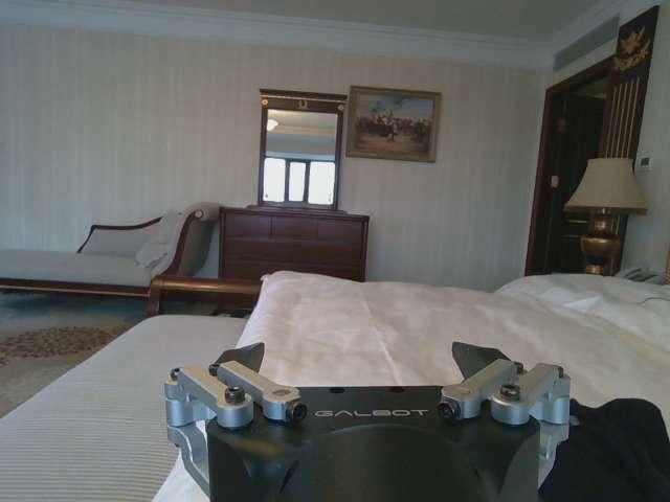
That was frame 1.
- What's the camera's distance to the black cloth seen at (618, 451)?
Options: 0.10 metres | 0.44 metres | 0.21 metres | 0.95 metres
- 0.44 metres
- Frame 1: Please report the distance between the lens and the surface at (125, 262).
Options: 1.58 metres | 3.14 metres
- 3.14 metres
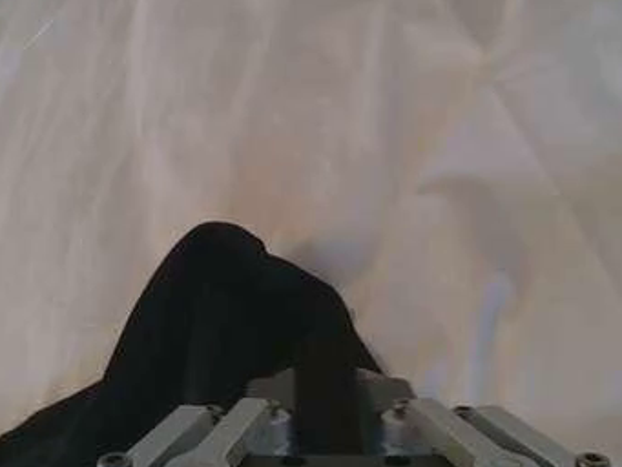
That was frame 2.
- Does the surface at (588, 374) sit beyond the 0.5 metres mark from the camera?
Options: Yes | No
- No
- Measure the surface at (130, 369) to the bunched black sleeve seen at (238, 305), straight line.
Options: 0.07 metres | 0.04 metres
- 0.07 metres
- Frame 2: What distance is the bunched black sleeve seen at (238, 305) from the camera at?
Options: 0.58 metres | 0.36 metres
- 0.36 metres
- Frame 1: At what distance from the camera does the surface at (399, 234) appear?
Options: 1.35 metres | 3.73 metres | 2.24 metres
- 3.73 metres
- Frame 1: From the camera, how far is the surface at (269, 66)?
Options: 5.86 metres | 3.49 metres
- 3.49 metres
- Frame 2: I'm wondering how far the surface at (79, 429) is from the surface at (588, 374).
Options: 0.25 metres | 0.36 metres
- 0.25 metres
